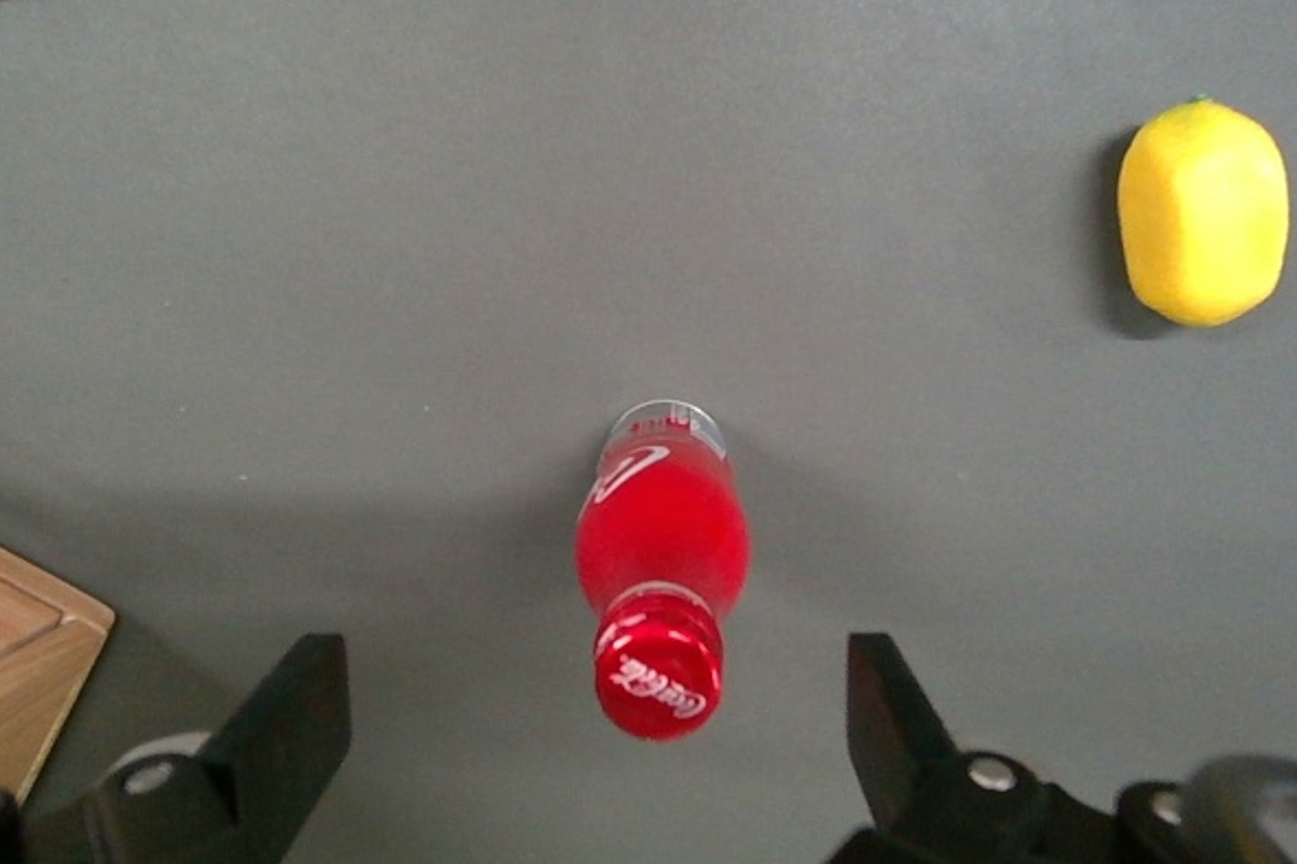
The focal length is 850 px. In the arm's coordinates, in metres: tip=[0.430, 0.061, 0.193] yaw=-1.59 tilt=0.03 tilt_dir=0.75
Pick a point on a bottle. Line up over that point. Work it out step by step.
Bottle: at (662, 528)
Where the gripper would land: (611, 536)
Gap right in the image ≈ 0.013 m
Gap up in the image ≈ 0.002 m
Image right, in the arm's axes = (cos(yaw), sin(yaw)) = (cos(-1.59), sin(-1.59)) = (-0.019, -1.000)
Image up, in the arm's axes = (-sin(yaw), cos(yaw)) = (1.000, -0.019)
Move = gap right * image right + gap up * image up = 0.013 * (-0.019, -1.000) + 0.002 * (1.000, -0.019) = (0.002, -0.013) m
Target = tip + move = (0.430, 0.061) + (0.002, -0.013) = (0.432, 0.048) m
Distance to move = sqrt(0.002^2 + (-0.013)^2) = 0.013 m
Lined up before moving (within 0.02 m)? 0.013 < 0.02, so yes
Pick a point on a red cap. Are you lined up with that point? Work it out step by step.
Red cap: at (658, 654)
Where the gripper would land: (611, 536)
Gap right in the image ≈ 0.012 m
Gap up in the image ≈ -0.009 m
Image right, in the arm's axes = (cos(yaw), sin(yaw)) = (cos(-1.59), sin(-1.59)) = (-0.019, -1.000)
Image up, in the arm's axes = (-sin(yaw), cos(yaw)) = (1.000, -0.019)
Move = gap right * image right + gap up * image up = 0.012 * (-0.019, -1.000) + (-0.009) * (1.000, -0.019) = (-0.009, -0.012) m
Target = tip + move = (0.430, 0.061) + (-0.009, -0.012) = (0.421, 0.049) m
Distance to move = sqrt((-0.009)^2 + (-0.012)^2) = 0.015 m
Lined up (within 0.02 m)? 0.015 < 0.02, so yes
